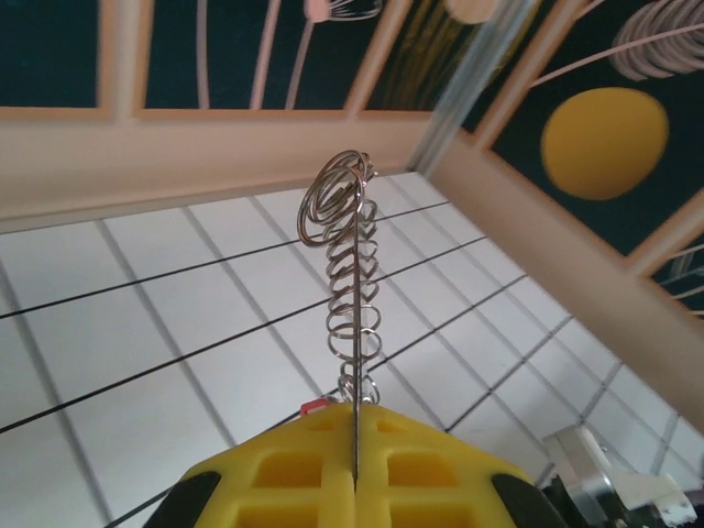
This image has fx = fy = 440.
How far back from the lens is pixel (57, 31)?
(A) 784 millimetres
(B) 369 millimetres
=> (B)
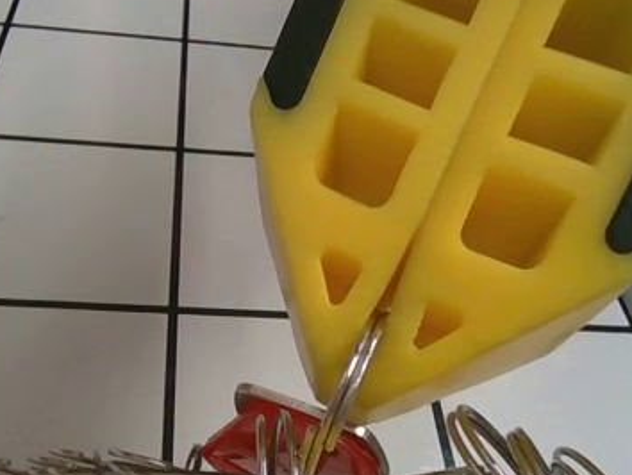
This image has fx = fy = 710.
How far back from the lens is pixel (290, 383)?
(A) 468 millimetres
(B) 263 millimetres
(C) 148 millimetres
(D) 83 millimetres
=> (B)
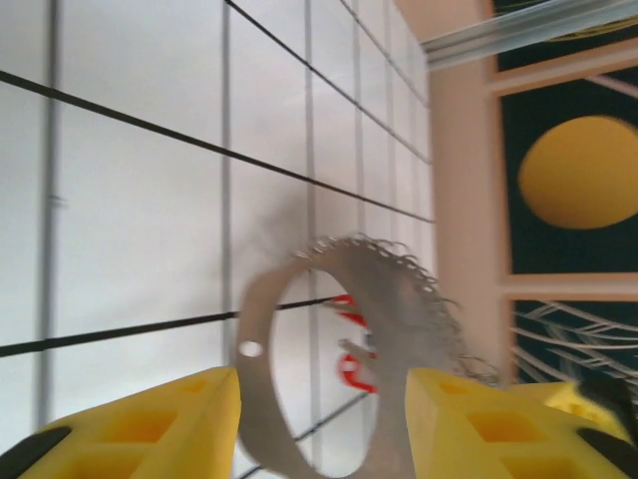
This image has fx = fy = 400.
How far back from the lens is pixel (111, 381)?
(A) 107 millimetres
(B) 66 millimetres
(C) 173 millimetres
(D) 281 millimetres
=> (C)
